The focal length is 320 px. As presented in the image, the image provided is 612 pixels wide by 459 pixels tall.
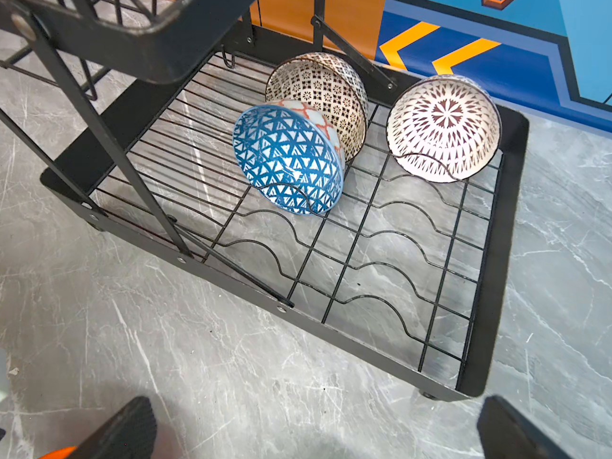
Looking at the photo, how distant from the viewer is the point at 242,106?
0.437 m

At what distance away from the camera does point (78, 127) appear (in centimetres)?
42.7

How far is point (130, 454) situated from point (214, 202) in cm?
30.5

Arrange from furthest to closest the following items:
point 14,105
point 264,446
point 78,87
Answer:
point 14,105 > point 264,446 > point 78,87

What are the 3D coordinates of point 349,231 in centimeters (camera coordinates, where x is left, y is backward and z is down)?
(-4.8, -34.6, 0.1)

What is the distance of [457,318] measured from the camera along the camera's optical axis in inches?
12.06

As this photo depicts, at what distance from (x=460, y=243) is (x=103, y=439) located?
34.4cm

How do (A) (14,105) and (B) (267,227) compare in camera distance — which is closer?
(B) (267,227)

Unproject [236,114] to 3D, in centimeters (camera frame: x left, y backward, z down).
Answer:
(9.1, -43.0, -14.2)

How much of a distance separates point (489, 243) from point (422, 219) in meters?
0.071

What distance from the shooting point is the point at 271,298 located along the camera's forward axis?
0.833 feet

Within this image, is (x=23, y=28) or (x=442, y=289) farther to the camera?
(x=442, y=289)

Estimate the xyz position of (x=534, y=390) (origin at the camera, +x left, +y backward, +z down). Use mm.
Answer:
(-209, -279, 137)

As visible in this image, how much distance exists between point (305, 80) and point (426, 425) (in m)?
0.316

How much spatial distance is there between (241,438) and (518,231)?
34.7 cm

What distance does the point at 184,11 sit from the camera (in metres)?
0.112

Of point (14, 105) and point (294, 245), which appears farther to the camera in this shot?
point (14, 105)

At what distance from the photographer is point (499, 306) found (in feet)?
0.801

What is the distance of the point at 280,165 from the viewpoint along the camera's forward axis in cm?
30.9

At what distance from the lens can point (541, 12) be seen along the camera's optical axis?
0.374 metres

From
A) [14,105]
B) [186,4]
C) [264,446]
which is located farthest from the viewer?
[14,105]

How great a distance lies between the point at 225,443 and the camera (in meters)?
0.269

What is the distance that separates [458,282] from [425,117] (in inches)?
7.09
